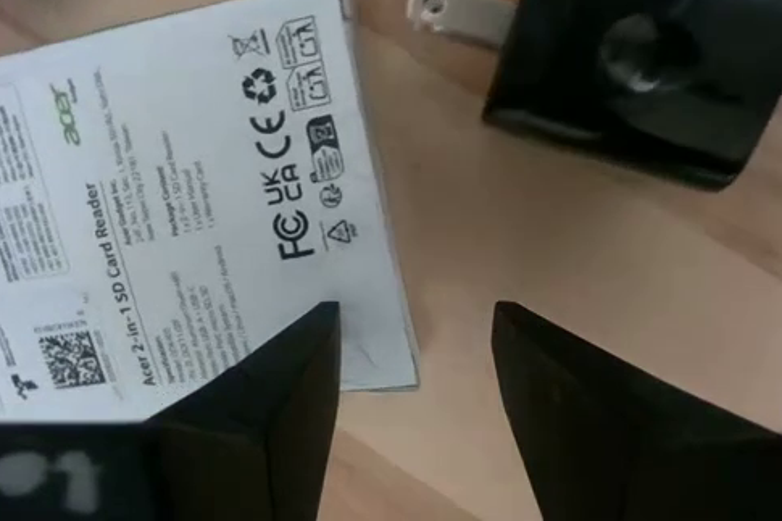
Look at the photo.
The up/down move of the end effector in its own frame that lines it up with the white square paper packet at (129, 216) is 23 mm up.
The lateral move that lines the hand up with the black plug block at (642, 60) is 28 mm right.
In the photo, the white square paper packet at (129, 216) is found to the left of the gripper.
